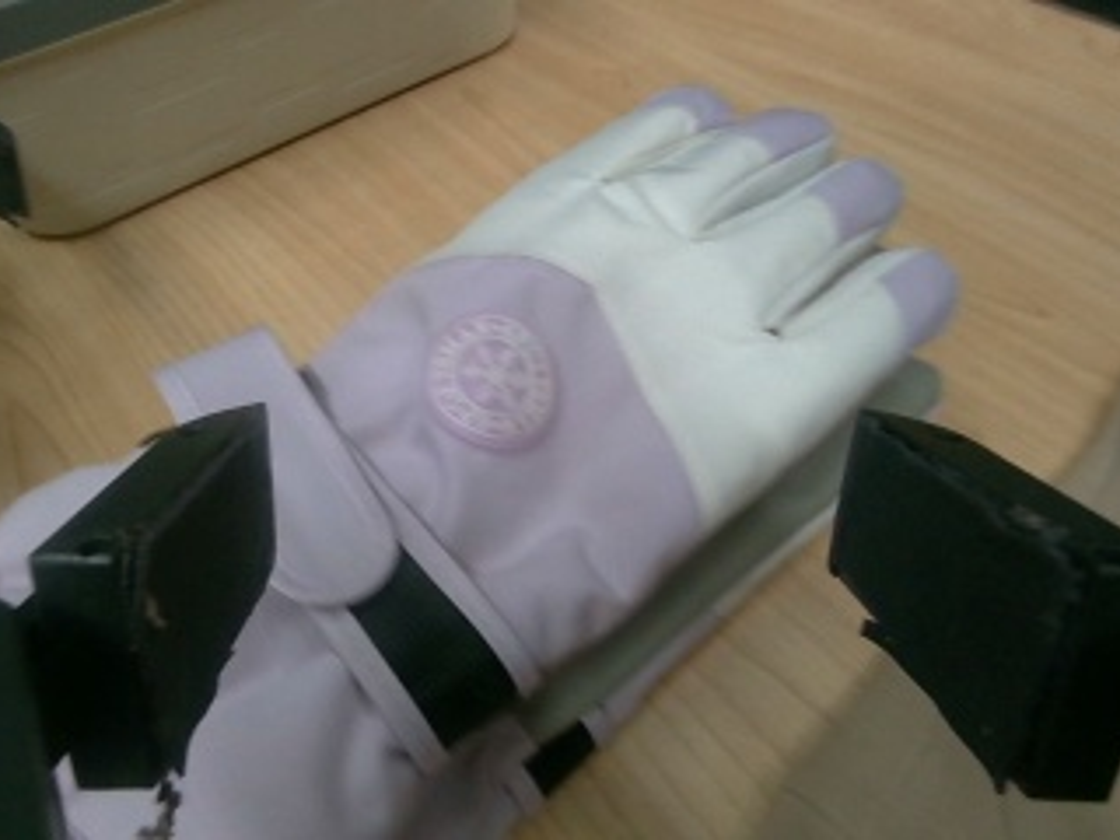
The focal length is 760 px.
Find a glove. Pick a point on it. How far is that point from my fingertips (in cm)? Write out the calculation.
Where the fingertips would meet: pixel (537, 477), depth ~ 11.2 cm
Glove: pixel (586, 379), depth ~ 15.7 cm
Forward = object depth - fingertip depth = 15.7 - 11.2 = 4.5 cm
Right of the fingertips ~ 1.4 cm
Down from the fingertips ~ -1.7 cm
Total distance = sqrt(forward**2 + right**2 + down**2) = sqrt(4.5**2 + 1.4**2 + (-1.7)**2) = 5.0 cm
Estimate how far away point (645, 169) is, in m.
0.189
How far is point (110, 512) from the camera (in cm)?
7.0
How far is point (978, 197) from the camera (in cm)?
28.0
